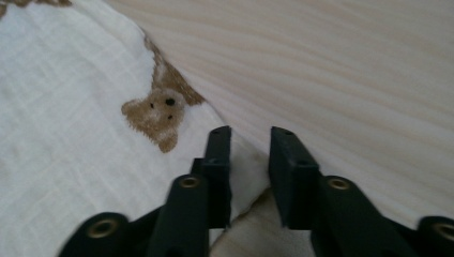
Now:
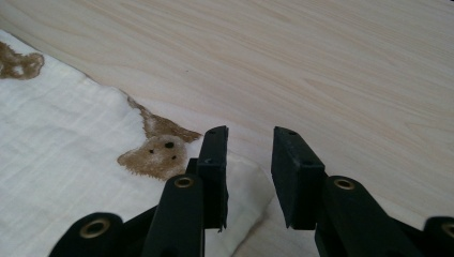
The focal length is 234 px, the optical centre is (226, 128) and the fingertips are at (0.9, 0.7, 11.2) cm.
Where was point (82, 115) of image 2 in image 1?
[105, 49]
